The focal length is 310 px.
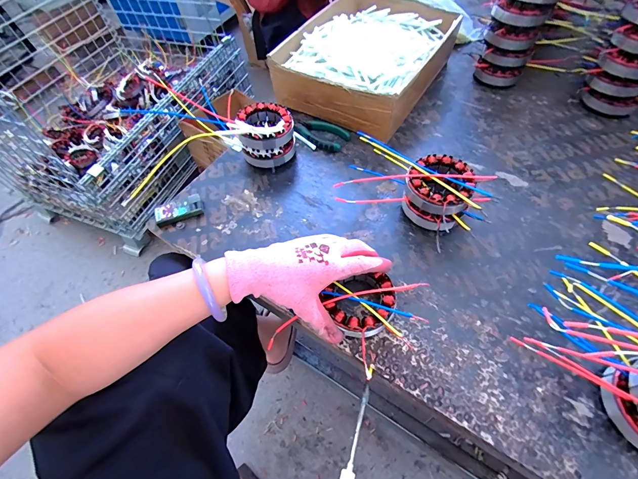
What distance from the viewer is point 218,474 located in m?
0.368

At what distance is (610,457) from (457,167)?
1.101 feet

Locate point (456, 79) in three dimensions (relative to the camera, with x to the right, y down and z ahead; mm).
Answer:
(276, -320, 623)

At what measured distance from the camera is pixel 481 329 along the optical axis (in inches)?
14.11

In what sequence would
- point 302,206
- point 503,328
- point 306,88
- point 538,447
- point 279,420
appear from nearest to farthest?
point 538,447
point 503,328
point 302,206
point 306,88
point 279,420

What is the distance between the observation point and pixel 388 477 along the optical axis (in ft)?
2.379

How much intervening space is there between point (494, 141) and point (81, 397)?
653 mm

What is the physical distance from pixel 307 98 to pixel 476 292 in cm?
40.6

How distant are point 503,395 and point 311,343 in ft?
2.132

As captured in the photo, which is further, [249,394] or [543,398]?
[249,394]

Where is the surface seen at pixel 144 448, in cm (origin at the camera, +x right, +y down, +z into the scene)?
(-17.7, 21.1, 31.5)

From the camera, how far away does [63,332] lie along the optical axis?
27.7 centimetres

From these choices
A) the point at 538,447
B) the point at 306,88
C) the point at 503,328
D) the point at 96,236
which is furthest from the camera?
the point at 96,236

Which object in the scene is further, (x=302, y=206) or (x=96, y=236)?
(x=96, y=236)

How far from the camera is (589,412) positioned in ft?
1.009

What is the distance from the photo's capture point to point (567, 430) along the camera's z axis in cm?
30.1

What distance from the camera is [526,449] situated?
0.967 feet

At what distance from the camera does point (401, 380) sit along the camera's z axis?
0.334 meters

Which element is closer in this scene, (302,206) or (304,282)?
(304,282)

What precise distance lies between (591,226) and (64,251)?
1.556 m

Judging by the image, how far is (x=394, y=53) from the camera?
0.536m

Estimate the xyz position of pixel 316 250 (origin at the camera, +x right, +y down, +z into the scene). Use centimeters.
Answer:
(-0.2, 1.2, 33.0)

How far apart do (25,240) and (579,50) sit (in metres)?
1.758
